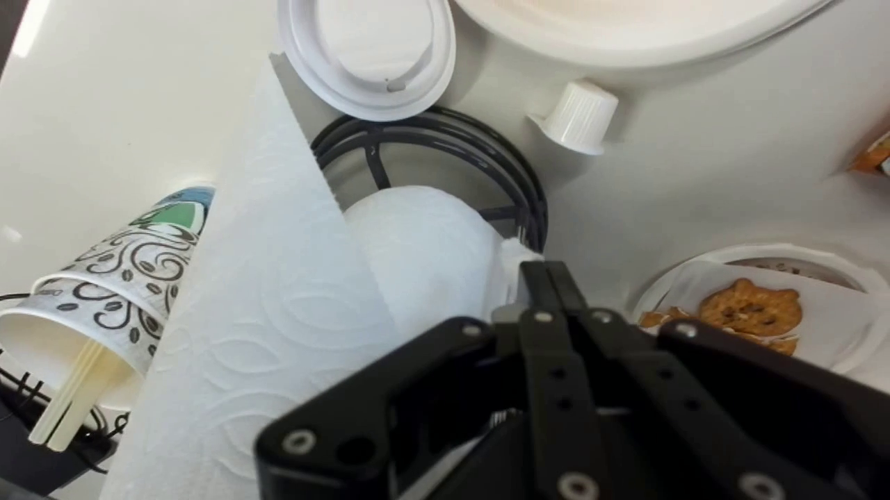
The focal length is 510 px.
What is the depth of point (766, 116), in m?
0.258
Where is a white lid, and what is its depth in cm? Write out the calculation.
Location: (369, 47)
Edges: (290, 60), (454, 60)
Apparent span = 454 - 290 = 164 px
Actual span: about 9.0 cm
Depth = focal length * actual span / apparent span = 510 * 9.0 / 164 = 28.0 cm
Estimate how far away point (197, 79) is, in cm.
30.9
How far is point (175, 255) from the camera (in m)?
0.306
